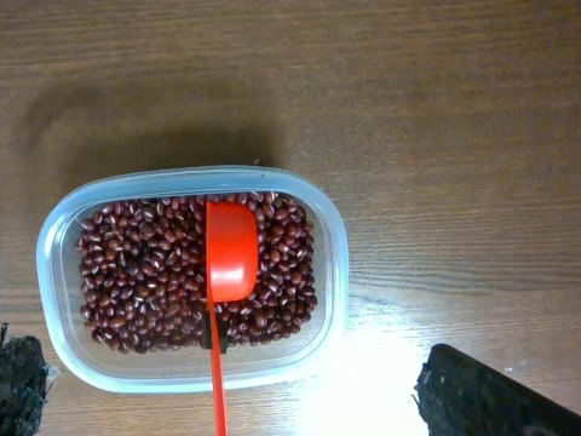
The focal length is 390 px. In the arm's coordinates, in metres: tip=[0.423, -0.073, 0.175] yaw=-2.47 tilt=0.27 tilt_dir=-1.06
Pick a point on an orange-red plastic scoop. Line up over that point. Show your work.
Orange-red plastic scoop: pixel (233, 230)
Spot straight below the gripper: (230, 250)
Gap right in the image ≈ 0.001 m
Gap up in the image ≈ 0.009 m
Image right, in the arm's axes = (cos(yaw), sin(yaw)) = (cos(-2.47), sin(-2.47)) = (-0.783, -0.622)
Image up, in the arm's axes = (-sin(yaw), cos(yaw)) = (0.622, -0.783)
Move = gap right × image right + gap up × image up = 0.001 × (-0.783, -0.622) + 0.009 × (0.622, -0.783) = (0.005, -0.008) m
Target = tip + move = (0.423, -0.073) + (0.005, -0.008) = (0.428, -0.081) m
Length of the move = √(0.005² + (-0.008)²) = 0.009 m
Lined up already (within 0.02 m)? 0.009 < 0.02, so yes
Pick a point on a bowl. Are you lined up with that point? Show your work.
Bowl: pixel (171, 371)
Spot straight below the gripper: (230, 250)
Gap right in the image ≈ -0.033 m
Gap up in the image ≈ -0.074 m
Image right, in the arm's axes = (cos(yaw), sin(yaw)) = (cos(-2.47), sin(-2.47)) = (-0.783, -0.622)
Image up, in the arm's axes = (-sin(yaw), cos(yaw)) = (0.622, -0.783)
Move = gap right × image right + gap up × image up = -0.033 × (-0.783, -0.622) + (-0.074) × (0.622, -0.783) = (-0.020, 0.078) m
Target = tip + move = (0.423, -0.073) + (-0.020, 0.078) = (0.403, 0.005) m
Length of the move = √((-0.020)² + 0.078²) = 0.081 m
Lined up (within 0.02 m)? 0.081 ≥ 0.02, so no
